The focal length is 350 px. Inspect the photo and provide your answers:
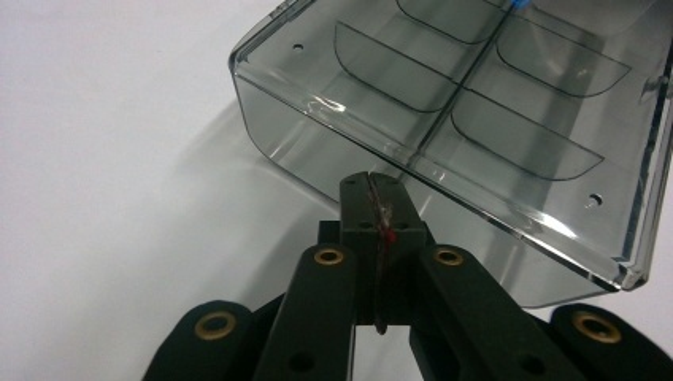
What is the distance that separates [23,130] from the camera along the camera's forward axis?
0.466 ft

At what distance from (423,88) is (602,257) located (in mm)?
109

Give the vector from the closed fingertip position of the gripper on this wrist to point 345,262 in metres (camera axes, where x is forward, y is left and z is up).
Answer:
(-0.044, 0.008, -0.007)

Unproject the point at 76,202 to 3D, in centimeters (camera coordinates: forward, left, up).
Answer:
(13.0, 9.9, -0.4)

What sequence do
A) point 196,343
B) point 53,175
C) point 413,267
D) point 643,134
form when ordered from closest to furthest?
point 196,343, point 413,267, point 643,134, point 53,175

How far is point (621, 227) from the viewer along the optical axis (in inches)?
3.66

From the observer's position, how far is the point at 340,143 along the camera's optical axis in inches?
3.99

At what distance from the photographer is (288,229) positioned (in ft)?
0.431

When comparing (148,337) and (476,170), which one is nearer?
(148,337)

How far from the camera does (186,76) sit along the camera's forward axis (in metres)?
0.162

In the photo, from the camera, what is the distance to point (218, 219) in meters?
0.131

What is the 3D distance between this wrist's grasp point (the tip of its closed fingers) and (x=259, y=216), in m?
0.044

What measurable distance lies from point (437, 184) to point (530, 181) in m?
0.081

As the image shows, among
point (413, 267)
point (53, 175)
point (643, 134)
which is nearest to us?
point (413, 267)

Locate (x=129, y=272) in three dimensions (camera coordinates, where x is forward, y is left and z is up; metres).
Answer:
(0.120, 0.073, -0.028)

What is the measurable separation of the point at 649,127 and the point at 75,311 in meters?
0.195

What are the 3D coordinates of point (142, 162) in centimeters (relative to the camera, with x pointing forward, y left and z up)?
(14.0, 7.9, 1.1)

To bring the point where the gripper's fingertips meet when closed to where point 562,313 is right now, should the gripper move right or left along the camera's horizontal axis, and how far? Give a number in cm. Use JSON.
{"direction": "right", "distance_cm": 2.9}

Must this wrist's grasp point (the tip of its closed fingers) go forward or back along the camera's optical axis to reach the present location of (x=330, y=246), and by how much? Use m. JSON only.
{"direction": "back", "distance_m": 0.039}

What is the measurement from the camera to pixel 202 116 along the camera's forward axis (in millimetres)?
152

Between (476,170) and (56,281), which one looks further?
(476,170)

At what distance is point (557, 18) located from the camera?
0.202m

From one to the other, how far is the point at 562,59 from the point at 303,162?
0.161 metres

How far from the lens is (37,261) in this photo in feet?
0.391

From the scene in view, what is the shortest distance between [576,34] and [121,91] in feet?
0.805

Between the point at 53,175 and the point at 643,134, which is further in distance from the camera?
the point at 53,175
